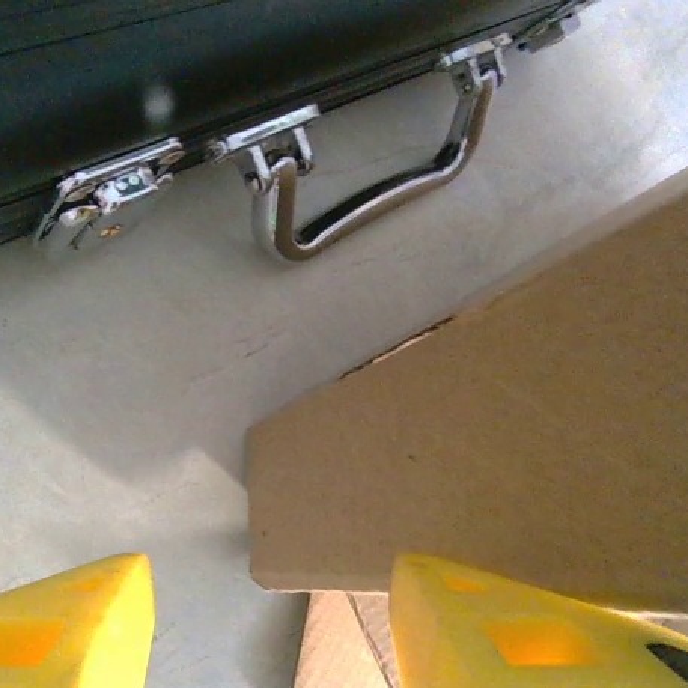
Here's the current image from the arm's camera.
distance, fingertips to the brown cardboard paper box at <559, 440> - 4.8 cm
